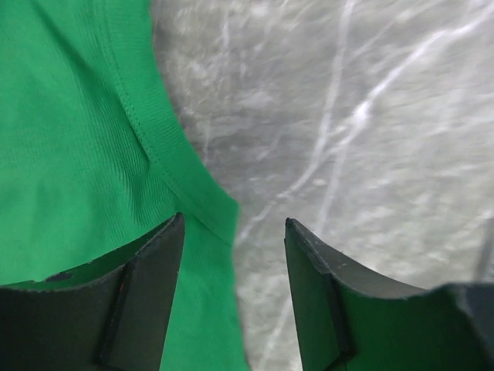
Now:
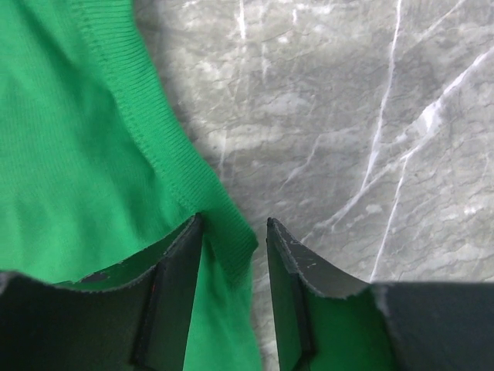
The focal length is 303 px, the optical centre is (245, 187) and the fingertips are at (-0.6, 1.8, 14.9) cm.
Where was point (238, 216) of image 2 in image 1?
[222, 193]
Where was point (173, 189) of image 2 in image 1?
[166, 176]
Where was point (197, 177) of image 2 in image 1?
[186, 164]
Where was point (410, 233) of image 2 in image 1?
[344, 199]
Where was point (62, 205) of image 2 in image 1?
[75, 190]
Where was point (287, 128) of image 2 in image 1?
[258, 119]
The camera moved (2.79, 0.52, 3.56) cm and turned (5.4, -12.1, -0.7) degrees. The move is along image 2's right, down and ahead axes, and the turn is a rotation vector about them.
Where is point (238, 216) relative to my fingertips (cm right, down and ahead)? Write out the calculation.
Same point in image 1: (222, 193)
Lens distortion: small
Corrected for the turn = (222, 193) rotated by (-5.4, 12.1, 0.7) degrees = (286, 222)
Shift in x = 286 - 238 = 48 px
Pixels from centre = 286 - 245 = 41 px
Depth = (focal length × move right - pixels from centre × move ahead) / shift = (303 × 2.79 - 41 × 3.56) / 48 = (845.37 - 145.96) / 48 = 699.41 / 48 = 14.6 cm
Right of the camera = (x - centre x) × depth / focal length = (238 - 245) × 14.6 / 303 = -0.3 cm
Down from the camera = (y - centre y) × depth / focal length = (216 - 187) × 14.6 / 303 = 1.4 cm
Offset = (right, down, depth) - fingertips = (-0.3, 1.4, 14.6) - (-0.6, 1.8, 14.9) = (0.3, -0.4, -0.3) cm
Between the fingers? yes
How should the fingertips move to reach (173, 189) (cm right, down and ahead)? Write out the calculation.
Same point in image 1: (166, 176)
Lens distortion: small
Corrected for the turn = (166, 176) rotated by (-5.4, 12.1, 0.7) degrees = (232, 204)
Shift in x = 232 - 173 = 59 px
Pixels from centre = 232 - 245 = -13 px
Depth = (focal length × move right - pixels from centre × move ahead) / shift = (303 × 2.79 - (-13) × 3.56) / 59 = (845.37 - (-46.28)) / 59 = 891.65 / 59 = 15.1 cm
Right of the camera = (x - centre x) × depth / focal length = (173 - 245) × 15.1 / 303 = -3.6 cm
Down from the camera = (y - centre y) × depth / focal length = (189 - 187) × 15.1 / 303 = 0.1 cm
Offset = (right, down, depth) - fingertips = (-3.6, 0.1, 15.1) - (-0.6, 1.8, 14.9) = (-3.0, -1.7, 0.2) cm
Between the fingers? maybe
